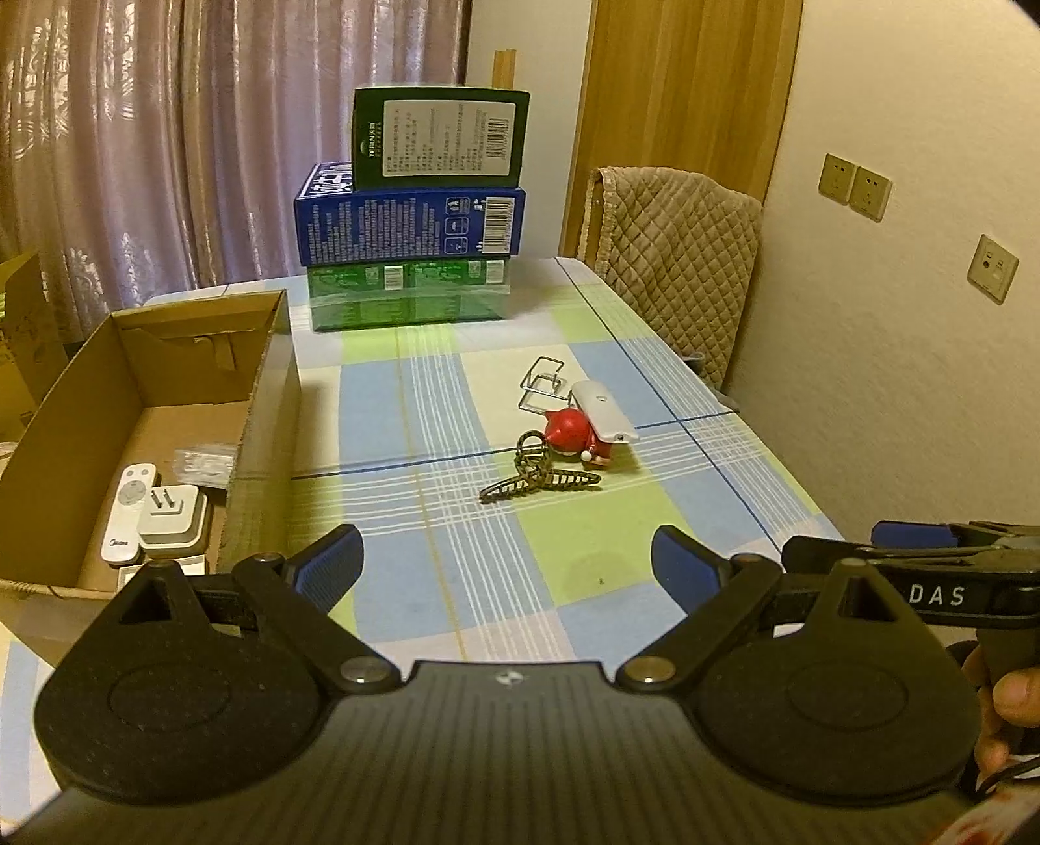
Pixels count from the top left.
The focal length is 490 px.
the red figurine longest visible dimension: 0.070 meters
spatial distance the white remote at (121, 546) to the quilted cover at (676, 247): 0.965 meters
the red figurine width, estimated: 0.041 meters
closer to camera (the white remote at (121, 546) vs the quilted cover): The white remote
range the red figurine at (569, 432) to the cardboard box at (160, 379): 0.450 meters
